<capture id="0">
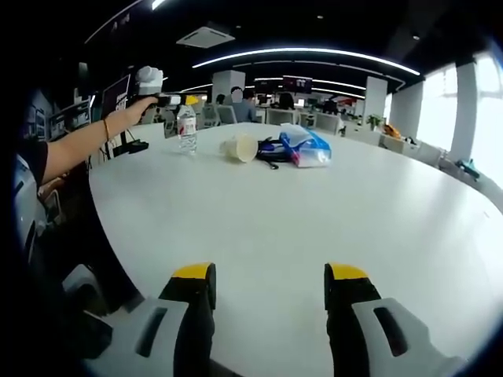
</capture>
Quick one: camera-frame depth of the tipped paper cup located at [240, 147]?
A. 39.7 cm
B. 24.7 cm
A.
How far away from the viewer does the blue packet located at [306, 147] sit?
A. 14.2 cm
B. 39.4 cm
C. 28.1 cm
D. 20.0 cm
B.
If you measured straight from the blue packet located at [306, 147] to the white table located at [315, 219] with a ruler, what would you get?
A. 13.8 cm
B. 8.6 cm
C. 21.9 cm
C.
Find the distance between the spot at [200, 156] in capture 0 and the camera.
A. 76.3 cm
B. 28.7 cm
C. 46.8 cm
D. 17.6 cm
C.
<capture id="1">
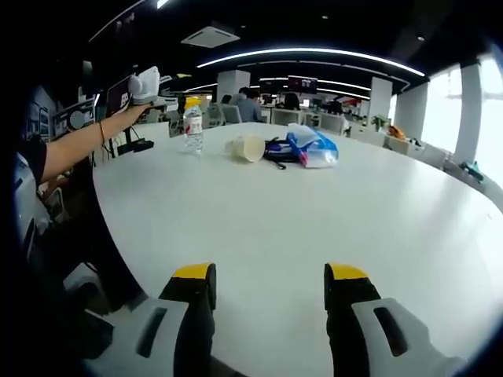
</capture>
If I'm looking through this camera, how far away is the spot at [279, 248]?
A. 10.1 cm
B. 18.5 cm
B.
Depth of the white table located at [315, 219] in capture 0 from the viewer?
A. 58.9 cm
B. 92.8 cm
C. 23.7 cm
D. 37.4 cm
C.
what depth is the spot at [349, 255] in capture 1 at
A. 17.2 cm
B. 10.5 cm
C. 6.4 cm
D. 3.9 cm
A.
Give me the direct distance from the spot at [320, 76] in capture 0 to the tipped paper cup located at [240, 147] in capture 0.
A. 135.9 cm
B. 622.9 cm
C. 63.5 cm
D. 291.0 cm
B.
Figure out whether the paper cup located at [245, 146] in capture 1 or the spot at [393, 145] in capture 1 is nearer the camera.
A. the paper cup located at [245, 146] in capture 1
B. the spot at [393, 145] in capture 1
A.
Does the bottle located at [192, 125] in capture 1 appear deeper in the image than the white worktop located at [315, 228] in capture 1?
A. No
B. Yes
B.
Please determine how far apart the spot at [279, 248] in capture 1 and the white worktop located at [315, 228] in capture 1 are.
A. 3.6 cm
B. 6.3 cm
B.
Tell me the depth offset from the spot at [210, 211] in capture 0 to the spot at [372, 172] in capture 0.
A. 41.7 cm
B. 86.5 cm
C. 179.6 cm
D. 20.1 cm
D.
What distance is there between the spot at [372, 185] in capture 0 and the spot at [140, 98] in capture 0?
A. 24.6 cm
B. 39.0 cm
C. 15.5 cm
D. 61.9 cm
D.
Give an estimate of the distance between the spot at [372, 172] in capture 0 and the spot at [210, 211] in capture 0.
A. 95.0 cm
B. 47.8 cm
B.
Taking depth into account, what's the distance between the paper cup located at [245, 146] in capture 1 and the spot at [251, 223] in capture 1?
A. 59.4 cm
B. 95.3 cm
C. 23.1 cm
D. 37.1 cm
C.
